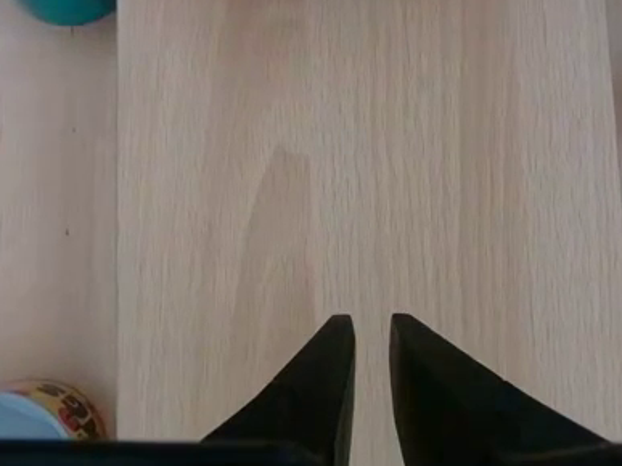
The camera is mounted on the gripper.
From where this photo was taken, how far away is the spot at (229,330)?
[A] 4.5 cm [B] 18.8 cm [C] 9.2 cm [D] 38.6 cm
[B] 18.8 cm
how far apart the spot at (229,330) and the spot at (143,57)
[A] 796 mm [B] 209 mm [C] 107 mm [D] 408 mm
[C] 107 mm
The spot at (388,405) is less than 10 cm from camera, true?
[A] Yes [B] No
[B] No
